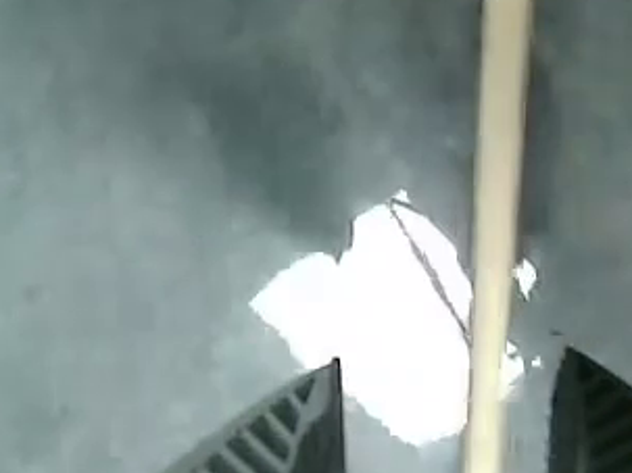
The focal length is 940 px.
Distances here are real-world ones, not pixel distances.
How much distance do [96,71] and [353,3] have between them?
0.117 feet

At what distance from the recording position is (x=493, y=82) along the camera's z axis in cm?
12.7

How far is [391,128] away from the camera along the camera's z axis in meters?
0.131

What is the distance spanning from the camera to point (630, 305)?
14.1 centimetres

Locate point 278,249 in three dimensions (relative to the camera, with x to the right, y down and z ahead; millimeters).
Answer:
(-5, 2, 140)

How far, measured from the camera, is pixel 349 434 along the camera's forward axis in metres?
0.153

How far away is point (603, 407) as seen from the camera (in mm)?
111

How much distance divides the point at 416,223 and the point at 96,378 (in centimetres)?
5.6

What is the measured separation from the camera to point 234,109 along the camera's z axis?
13.2 cm

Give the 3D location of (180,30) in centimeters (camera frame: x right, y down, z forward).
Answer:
(-1.8, -2.7, 12.7)

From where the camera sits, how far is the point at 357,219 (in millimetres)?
137

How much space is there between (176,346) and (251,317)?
0.042 ft

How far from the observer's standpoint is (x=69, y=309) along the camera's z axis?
0.146 m

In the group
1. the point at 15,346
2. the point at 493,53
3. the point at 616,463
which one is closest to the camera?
the point at 616,463

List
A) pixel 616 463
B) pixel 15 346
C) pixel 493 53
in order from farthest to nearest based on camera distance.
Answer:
pixel 15 346, pixel 493 53, pixel 616 463

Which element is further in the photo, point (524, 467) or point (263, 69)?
point (524, 467)

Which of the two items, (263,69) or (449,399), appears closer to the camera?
(263,69)

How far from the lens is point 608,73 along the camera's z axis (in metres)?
0.126

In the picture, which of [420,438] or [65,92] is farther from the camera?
[420,438]

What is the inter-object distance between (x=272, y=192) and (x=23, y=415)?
5.5 cm

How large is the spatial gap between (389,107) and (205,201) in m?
0.030

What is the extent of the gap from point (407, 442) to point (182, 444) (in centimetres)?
3.6

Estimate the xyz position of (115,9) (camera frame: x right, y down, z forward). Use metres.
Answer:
(-0.026, -0.030, 0.127)
